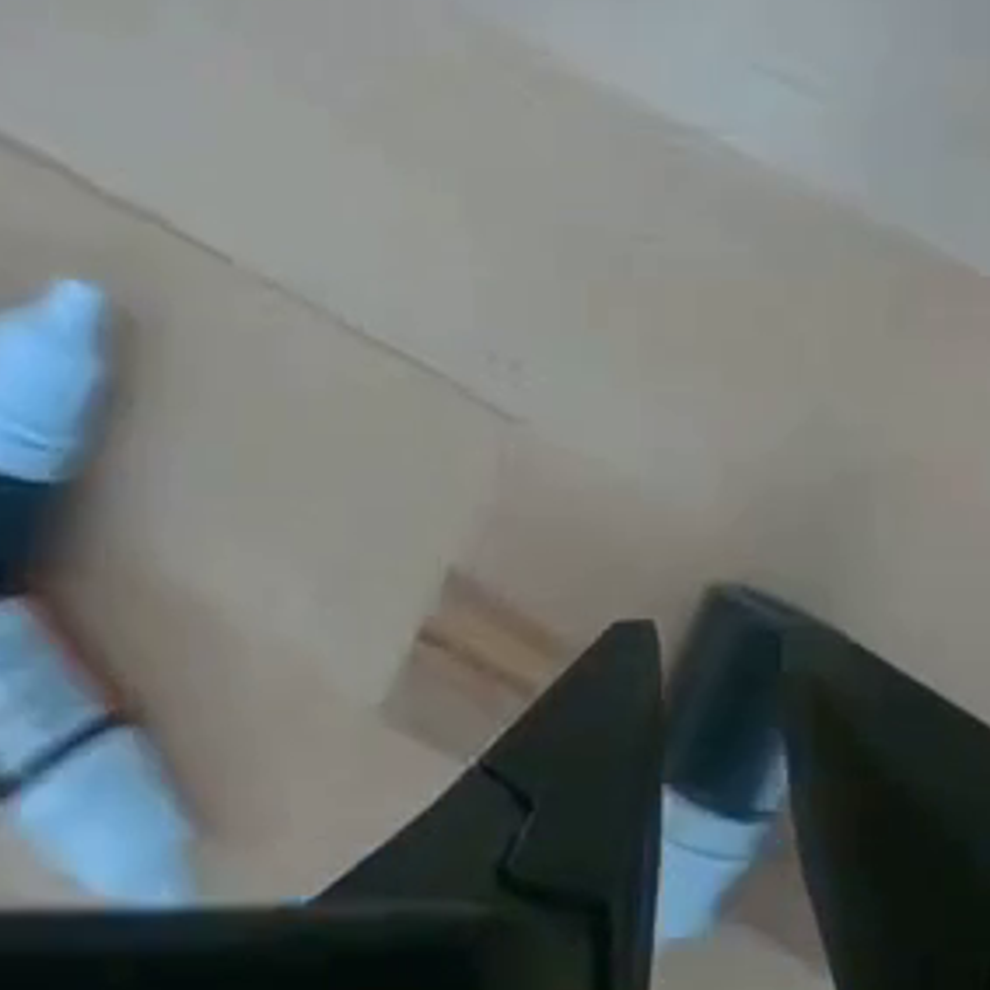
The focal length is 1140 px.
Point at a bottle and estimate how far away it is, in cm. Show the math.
Location: (715, 750)
Opposite edges: (706, 930), (746, 590)
Size in the image = sqrt((746 - 706)^2 + (930 - 590)^2) = 342 px
Real size: about 4.4 cm
Distance from the camera = focal length * real size / size in the image = 1140 * 4.4 / 342 = 14.7 cm
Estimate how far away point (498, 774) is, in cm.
7.5
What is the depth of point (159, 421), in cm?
15.8
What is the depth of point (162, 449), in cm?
15.8
